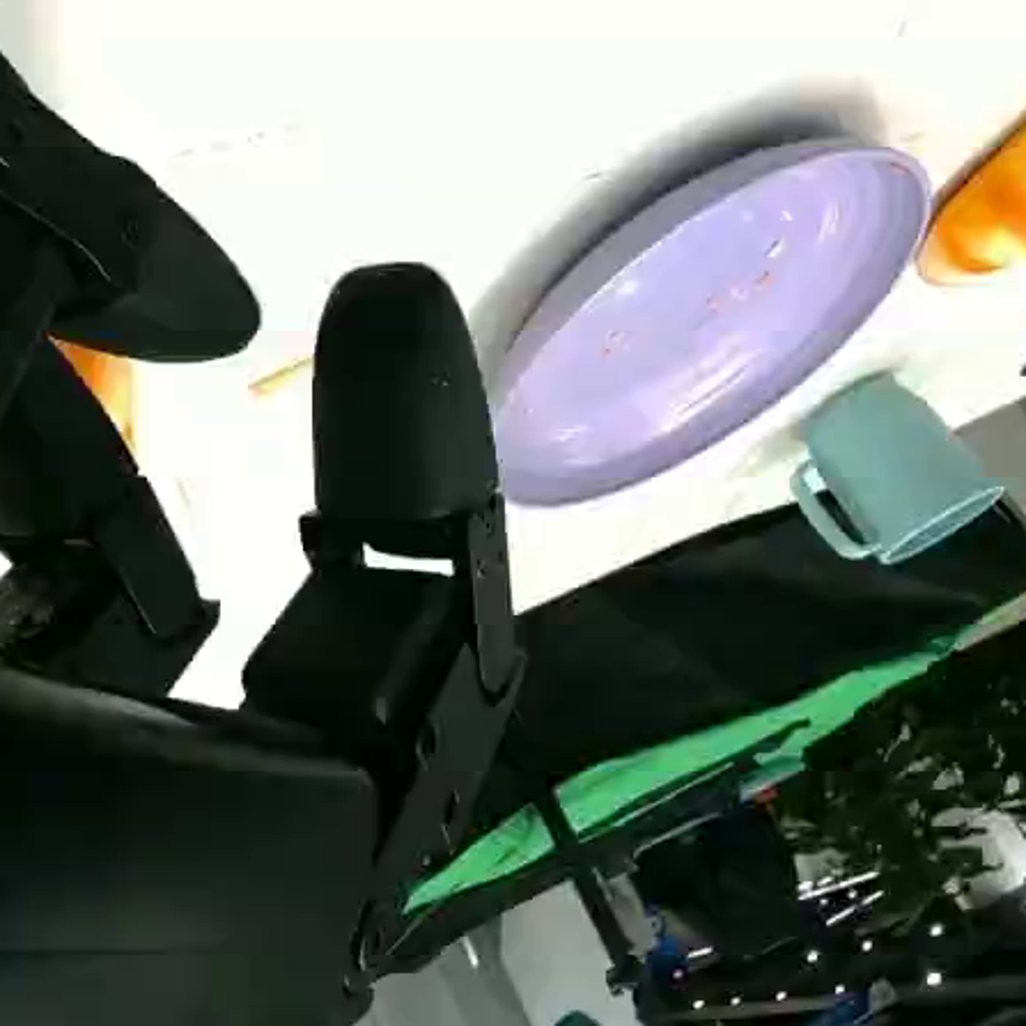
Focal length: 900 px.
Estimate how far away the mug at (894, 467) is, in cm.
50.2
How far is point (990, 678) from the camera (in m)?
3.828
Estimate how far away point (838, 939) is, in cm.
545.1
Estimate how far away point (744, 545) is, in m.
1.063
